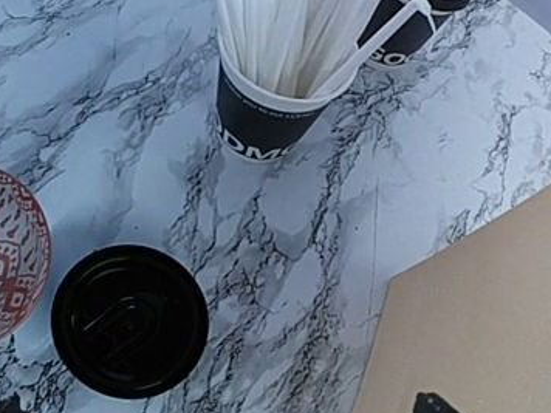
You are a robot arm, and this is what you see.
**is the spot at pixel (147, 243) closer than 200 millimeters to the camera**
no

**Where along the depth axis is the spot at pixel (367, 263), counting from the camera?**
384 millimeters

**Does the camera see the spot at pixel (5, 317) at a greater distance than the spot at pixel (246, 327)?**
no

